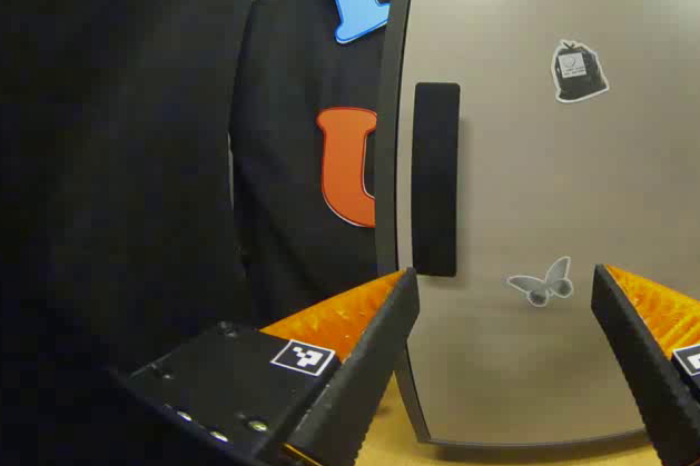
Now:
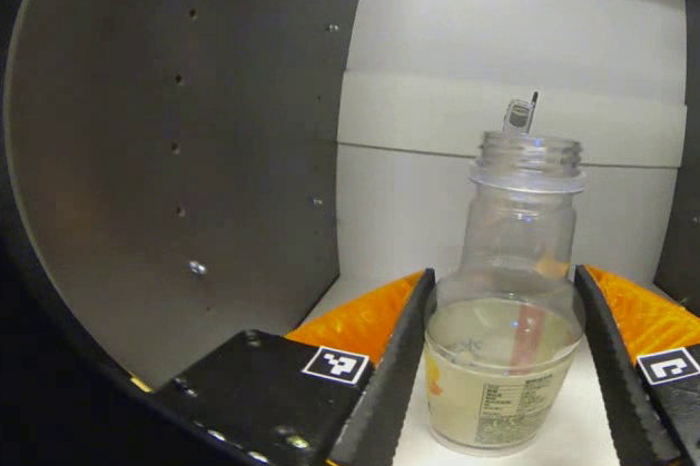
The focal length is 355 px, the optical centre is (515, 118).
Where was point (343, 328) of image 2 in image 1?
on the gripper
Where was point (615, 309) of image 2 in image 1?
on the gripper
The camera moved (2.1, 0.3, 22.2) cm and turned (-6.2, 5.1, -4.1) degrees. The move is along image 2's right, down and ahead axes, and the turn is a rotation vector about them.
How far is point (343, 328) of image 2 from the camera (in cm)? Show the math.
Match in image 1: it moves with the camera, so can't triangulate
Estimated depth ≈ 8.0 cm
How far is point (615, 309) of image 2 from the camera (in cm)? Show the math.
Match in image 1: it moves with the camera, so can't triangulate
Estimated depth ≈ 10.0 cm
